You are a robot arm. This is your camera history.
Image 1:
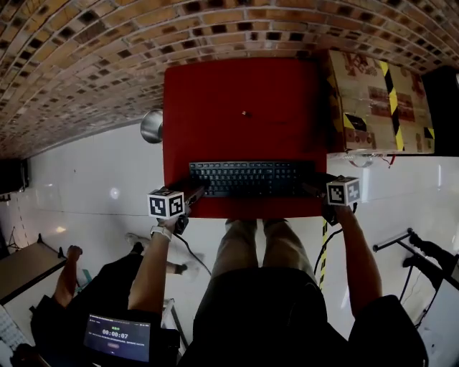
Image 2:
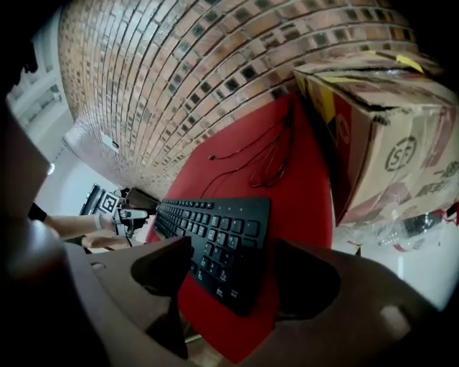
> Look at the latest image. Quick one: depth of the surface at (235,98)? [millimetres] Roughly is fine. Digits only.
368
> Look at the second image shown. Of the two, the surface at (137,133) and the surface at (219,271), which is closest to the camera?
surface at (219,271)
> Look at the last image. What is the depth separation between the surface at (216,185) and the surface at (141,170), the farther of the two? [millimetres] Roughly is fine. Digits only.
1056
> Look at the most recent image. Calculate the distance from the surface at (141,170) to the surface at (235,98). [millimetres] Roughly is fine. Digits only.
1608
